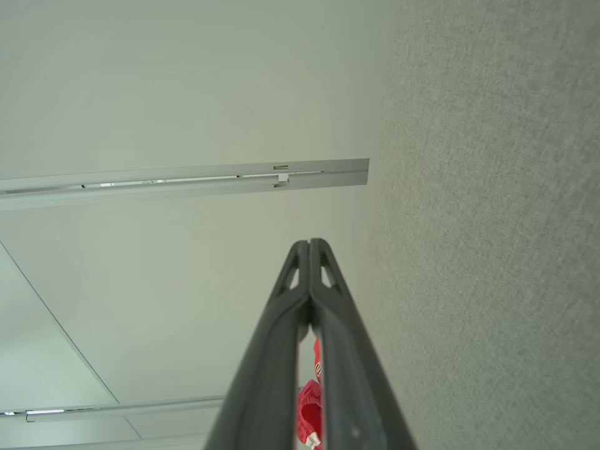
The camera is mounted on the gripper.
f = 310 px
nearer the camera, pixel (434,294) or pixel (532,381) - pixel (532,381)
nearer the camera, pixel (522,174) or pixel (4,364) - pixel (522,174)
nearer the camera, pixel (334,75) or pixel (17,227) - pixel (334,75)
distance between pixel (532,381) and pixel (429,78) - 8.2 inches
